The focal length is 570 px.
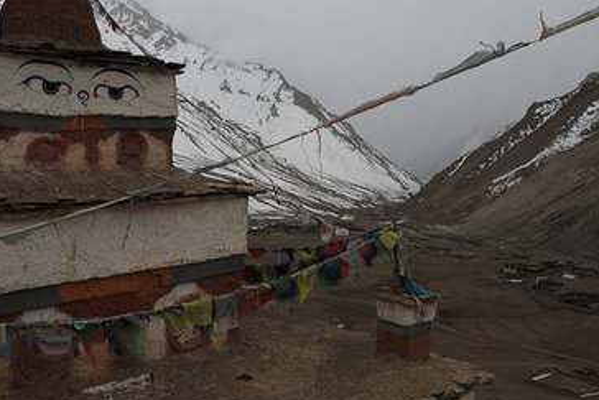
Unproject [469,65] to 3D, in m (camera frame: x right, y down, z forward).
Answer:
(1.15, -0.91, 3.88)

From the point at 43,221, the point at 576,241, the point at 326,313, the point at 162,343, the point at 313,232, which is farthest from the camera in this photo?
the point at 313,232

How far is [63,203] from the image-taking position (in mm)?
6121

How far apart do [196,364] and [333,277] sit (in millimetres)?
2039

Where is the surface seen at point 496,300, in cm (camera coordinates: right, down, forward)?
(941, 482, 2714)

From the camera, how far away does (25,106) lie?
22.5 feet

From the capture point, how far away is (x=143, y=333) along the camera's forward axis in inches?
245

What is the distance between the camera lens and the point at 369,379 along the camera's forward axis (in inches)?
270

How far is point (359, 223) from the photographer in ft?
199

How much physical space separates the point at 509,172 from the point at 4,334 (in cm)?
7137

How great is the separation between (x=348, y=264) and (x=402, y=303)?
0.86 metres

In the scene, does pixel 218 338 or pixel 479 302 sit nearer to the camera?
pixel 218 338

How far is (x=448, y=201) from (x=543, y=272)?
43798 millimetres

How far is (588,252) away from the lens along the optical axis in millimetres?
37858

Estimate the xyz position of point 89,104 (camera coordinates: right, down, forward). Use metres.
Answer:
(-2.63, -1.19, 7.27)

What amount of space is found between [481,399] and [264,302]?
1067 centimetres

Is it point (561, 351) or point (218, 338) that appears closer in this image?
point (218, 338)

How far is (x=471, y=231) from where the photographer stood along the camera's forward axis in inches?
2127

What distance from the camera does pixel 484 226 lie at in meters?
54.8

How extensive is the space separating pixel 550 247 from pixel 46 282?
135 feet

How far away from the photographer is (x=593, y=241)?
127 feet

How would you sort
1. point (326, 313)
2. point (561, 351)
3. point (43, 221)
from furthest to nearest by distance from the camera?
point (326, 313)
point (561, 351)
point (43, 221)

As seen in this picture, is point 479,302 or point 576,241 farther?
point 576,241
